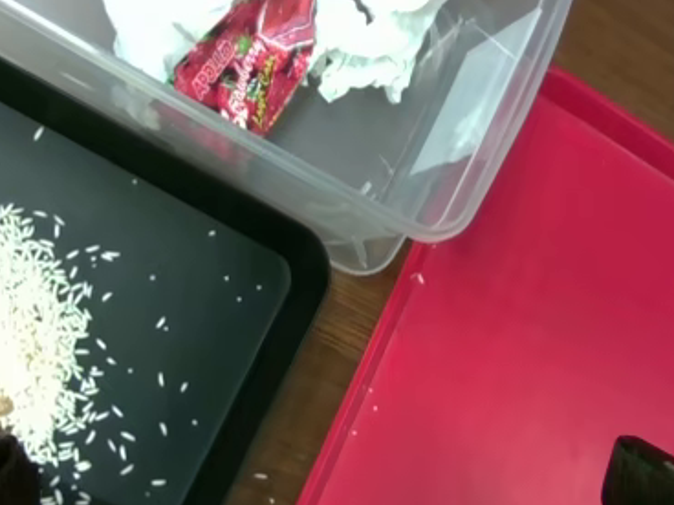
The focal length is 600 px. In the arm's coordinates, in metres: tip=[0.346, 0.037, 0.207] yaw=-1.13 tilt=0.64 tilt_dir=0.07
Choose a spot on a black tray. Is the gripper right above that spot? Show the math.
Black tray: pixel (195, 330)
Spot straight below the gripper: (210, 377)
Error right in the picture: about -0.009 m
Error up in the picture: about 0.024 m
Picture right, in the arm's axes = (cos(yaw), sin(yaw)) = (cos(-1.13), sin(-1.13)) = (0.427, -0.904)
Picture up, in the arm's axes = (-sin(yaw), cos(yaw)) = (0.904, 0.427)
Move = error right * picture right + error up * picture up = -0.009 * (0.427, -0.904) + 0.024 * (0.904, 0.427) = (0.018, 0.018) m
Target = tip + move = (0.346, 0.037) + (0.018, 0.018) = (0.364, 0.055) m
Distance to move = sqrt(0.018^2 + 0.018^2) = 0.025 m
Lined up (within 0.02 m)? 0.025 >= 0.02, so no
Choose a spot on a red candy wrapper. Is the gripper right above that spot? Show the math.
Red candy wrapper: pixel (268, 44)
Spot straight below the gripper: (210, 377)
Error right in the picture: about 0.021 m
Error up in the picture: about 0.168 m
Picture right, in the arm's axes = (cos(yaw), sin(yaw)) = (cos(-1.13), sin(-1.13)) = (0.427, -0.904)
Picture up, in the arm's axes = (-sin(yaw), cos(yaw)) = (0.904, 0.427)
Move = error right * picture right + error up * picture up = 0.021 * (0.427, -0.904) + 0.168 * (0.904, 0.427) = (0.161, 0.053) m
Target = tip + move = (0.346, 0.037) + (0.161, 0.053) = (0.507, 0.090) m
Distance to move = sqrt(0.161^2 + 0.053^2) = 0.169 m
Lined up (within 0.02 m)? 0.169 >= 0.02, so no
